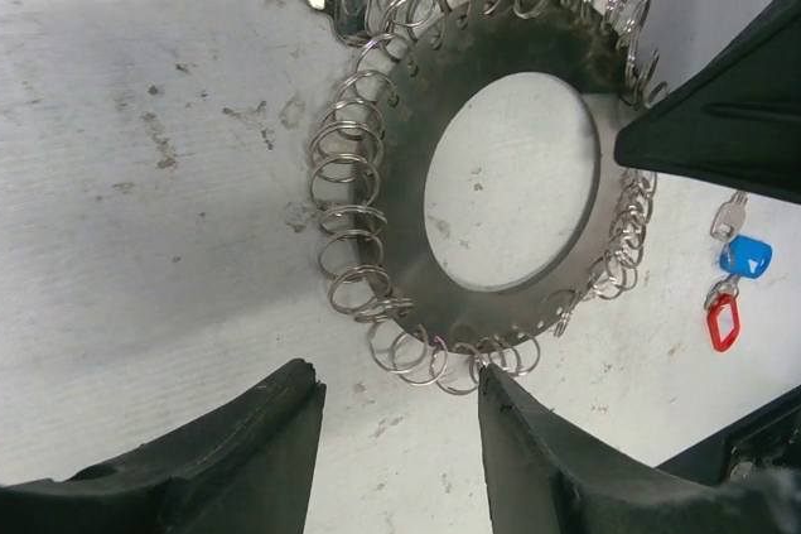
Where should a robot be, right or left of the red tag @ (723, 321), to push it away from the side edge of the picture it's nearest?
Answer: Right.
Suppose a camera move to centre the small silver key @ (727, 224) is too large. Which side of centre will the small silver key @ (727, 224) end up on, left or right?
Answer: Left.
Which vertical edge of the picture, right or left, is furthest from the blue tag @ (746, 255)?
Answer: Left.
